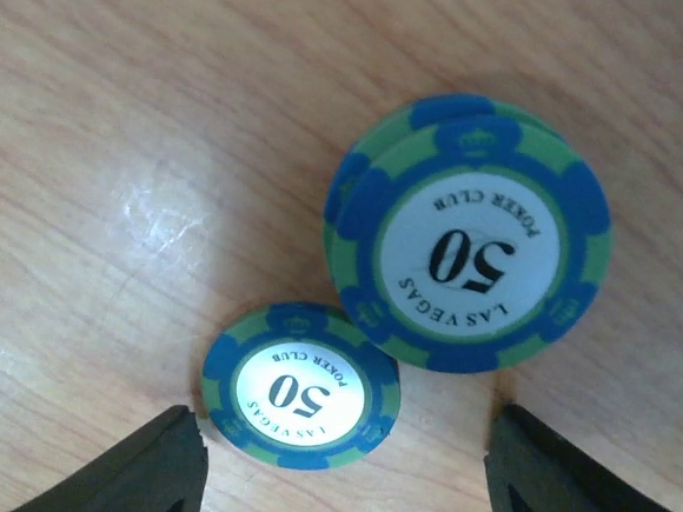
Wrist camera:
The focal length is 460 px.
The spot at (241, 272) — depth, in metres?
I'd estimate 0.085 m.
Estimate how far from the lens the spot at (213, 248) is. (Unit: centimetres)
The camera is 8.3 cm from the spot at (213, 248).
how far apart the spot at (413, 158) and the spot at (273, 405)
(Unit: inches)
My estimate is 2.3 in.
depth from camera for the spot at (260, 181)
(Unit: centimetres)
Somewhere near 7.8 cm.
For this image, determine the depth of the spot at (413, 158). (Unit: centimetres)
It's about 6.2 cm away.
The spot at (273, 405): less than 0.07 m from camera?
no
